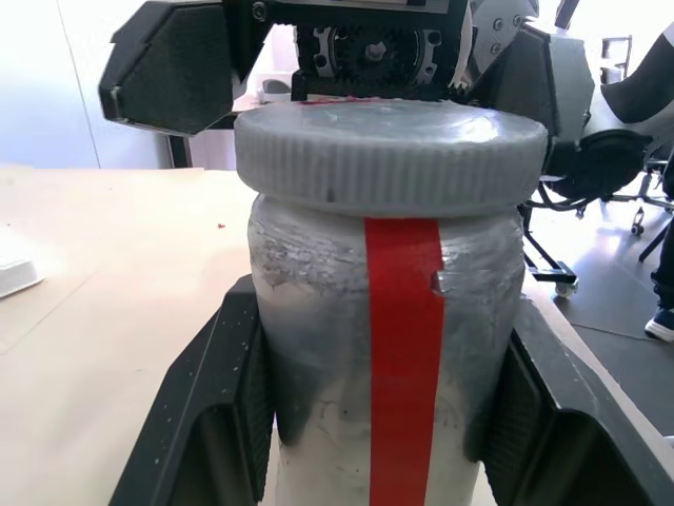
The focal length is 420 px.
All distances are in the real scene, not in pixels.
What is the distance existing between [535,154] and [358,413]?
4.7 cm

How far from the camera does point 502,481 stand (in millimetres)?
67

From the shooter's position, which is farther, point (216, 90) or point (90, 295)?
point (90, 295)

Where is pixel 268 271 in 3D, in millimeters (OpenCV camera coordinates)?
(-11, 3, 63)

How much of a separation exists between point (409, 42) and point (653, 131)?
0.255 m

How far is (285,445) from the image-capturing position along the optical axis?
79 mm

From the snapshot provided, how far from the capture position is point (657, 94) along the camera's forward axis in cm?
27.7

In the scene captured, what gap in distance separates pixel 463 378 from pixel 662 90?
31.9 cm

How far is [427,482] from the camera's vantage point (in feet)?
0.227

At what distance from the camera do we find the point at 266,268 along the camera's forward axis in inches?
2.50

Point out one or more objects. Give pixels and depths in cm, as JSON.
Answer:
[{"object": "jar", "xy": [390, 348], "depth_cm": 5.8}]

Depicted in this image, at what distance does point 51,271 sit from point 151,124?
370 millimetres

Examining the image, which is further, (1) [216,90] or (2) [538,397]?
(1) [216,90]

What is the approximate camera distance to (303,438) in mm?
71

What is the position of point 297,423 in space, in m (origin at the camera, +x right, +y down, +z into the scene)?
(-0.007, 0.029, 0.071)

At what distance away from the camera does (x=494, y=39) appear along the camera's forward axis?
0.595ft

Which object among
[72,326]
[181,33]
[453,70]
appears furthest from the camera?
[72,326]

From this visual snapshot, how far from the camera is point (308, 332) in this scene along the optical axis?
0.061 metres
